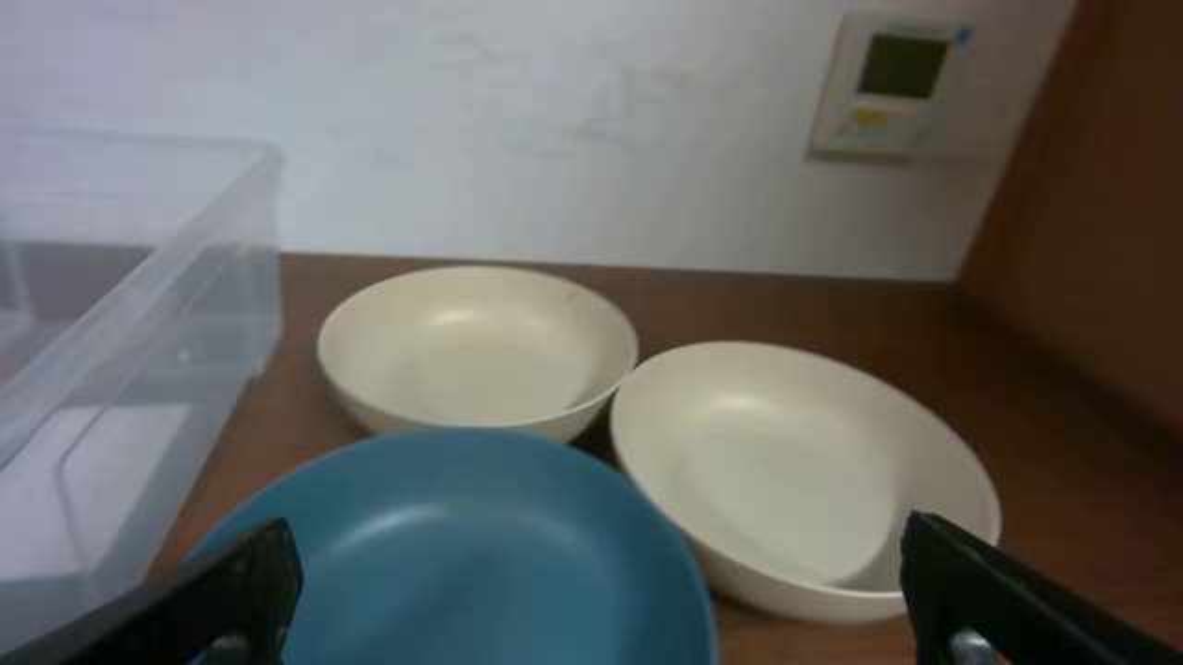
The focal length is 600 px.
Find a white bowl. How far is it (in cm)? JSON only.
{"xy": [463, 348], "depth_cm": 45.7}
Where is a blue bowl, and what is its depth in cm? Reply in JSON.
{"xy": [490, 555], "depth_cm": 28.7}
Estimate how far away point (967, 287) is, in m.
0.689
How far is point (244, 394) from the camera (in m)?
0.386
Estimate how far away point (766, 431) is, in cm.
40.4
